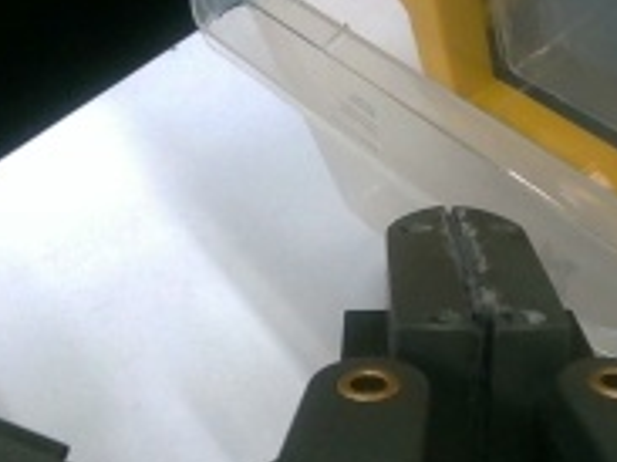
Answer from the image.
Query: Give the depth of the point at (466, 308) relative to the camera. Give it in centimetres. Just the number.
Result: 8.5
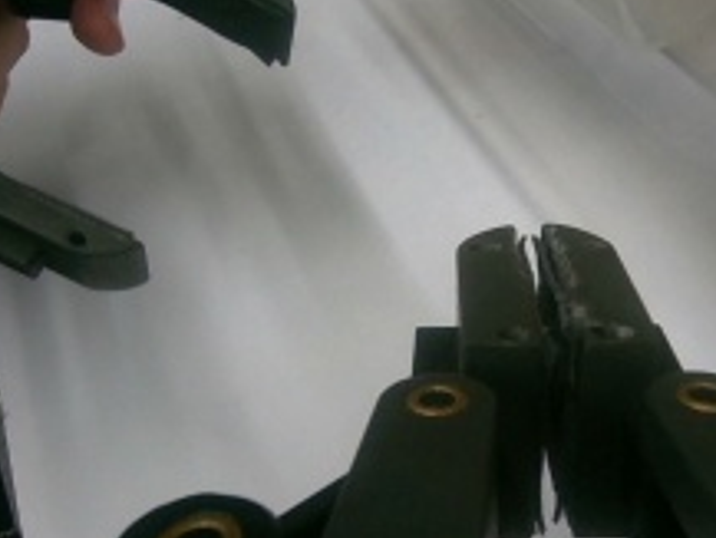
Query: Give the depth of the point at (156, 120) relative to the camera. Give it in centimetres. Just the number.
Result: 29.8
